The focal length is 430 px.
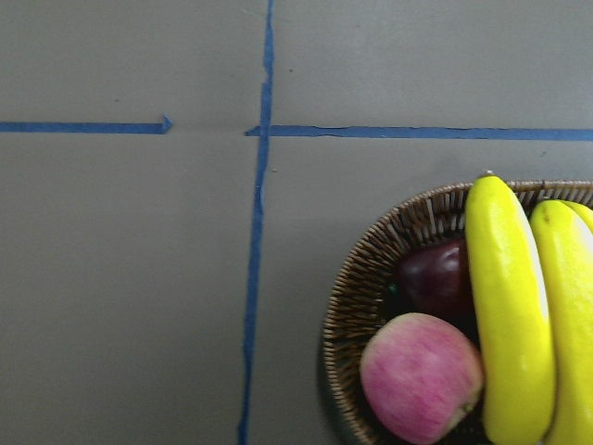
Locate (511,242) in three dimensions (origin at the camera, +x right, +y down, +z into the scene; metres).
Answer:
(0.133, 0.013, 0.265)

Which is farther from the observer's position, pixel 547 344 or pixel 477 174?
pixel 477 174

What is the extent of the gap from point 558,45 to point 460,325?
0.883ft

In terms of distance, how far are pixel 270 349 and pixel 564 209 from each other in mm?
245

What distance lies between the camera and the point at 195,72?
0.40m

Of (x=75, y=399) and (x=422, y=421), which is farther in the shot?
(x=75, y=399)

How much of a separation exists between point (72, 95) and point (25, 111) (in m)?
0.05

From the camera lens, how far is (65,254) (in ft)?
1.26

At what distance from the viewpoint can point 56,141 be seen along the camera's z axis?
0.40 m

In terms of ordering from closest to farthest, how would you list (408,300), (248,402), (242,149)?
1. (408,300)
2. (248,402)
3. (242,149)

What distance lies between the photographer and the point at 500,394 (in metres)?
0.26

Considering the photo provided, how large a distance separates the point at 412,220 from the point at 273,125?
150mm

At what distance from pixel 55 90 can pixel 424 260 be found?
1.215 feet

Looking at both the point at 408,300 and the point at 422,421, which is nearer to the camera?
the point at 422,421

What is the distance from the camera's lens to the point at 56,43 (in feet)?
1.36

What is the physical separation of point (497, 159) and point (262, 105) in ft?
0.69

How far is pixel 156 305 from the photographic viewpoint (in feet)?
1.23

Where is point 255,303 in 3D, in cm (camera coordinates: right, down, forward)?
(-3.6, 7.1, 36.8)

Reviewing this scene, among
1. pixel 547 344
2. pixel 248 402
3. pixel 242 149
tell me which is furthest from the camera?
pixel 242 149

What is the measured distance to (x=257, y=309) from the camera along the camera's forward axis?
0.37 metres

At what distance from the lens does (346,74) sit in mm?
389

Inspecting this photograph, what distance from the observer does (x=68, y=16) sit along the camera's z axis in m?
0.42

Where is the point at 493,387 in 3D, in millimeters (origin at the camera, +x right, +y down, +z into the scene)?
(120, 102, 263)
